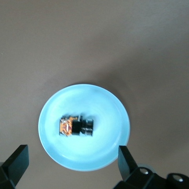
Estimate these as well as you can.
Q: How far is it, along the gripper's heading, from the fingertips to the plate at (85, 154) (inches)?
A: 6.4 inches.
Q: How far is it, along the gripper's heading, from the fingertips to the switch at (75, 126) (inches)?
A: 5.4 inches.
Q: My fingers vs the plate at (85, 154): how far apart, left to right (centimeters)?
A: Right: 1.6 centimeters.
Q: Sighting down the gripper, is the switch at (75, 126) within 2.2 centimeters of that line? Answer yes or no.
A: Yes.
